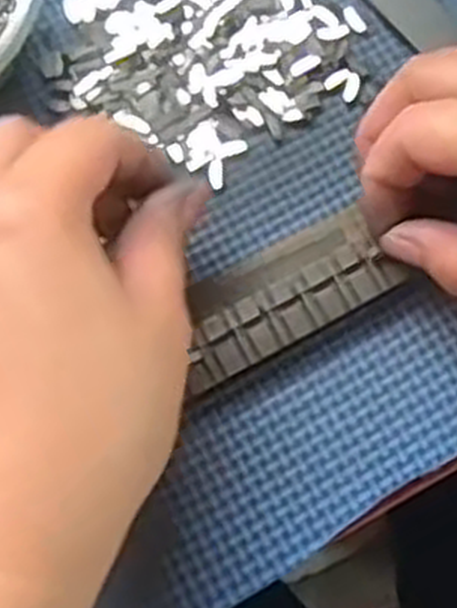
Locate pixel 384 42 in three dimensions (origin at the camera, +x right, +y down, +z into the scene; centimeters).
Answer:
(5.3, -8.9, 35.1)

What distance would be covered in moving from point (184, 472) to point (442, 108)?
0.13 m

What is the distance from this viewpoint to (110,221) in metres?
0.30

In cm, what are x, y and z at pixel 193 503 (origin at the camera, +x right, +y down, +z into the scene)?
(-1.0, 5.7, 31.2)

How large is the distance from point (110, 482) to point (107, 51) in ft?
0.52

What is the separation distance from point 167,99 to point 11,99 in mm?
53

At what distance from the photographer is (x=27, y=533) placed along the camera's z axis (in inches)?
9.17

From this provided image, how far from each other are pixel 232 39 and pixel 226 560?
0.541 ft

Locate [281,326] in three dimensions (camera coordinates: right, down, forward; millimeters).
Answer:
(16, 6, 316)

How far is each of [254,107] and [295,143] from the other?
0.02m

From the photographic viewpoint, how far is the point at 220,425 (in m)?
0.32

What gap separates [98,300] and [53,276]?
1.3 centimetres

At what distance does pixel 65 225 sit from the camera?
0.819 ft

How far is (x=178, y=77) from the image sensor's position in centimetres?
34.3

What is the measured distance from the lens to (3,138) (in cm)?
28.4

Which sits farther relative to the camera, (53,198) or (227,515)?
(227,515)

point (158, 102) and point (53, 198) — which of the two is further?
point (158, 102)

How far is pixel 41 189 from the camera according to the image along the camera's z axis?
25.3 cm

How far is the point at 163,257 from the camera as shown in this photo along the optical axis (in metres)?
0.28

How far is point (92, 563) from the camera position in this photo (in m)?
0.24
